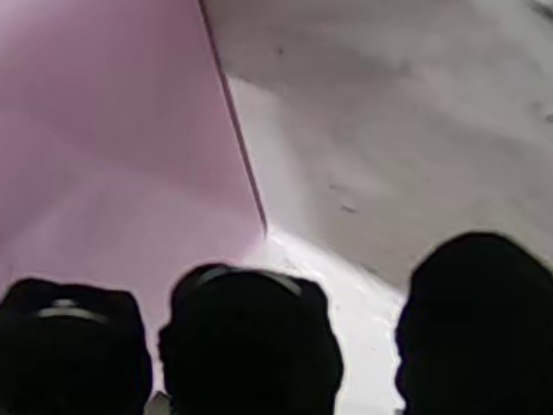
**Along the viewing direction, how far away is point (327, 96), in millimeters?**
Close to 127 millimeters.

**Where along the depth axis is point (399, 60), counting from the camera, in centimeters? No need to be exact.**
Around 11 centimeters.

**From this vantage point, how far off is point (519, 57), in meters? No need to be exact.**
Around 0.10 meters.

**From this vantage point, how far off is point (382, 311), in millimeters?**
Roughly 176 millimeters from the viewpoint.

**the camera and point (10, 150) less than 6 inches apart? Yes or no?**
Yes

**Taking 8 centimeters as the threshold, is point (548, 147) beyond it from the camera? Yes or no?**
Yes

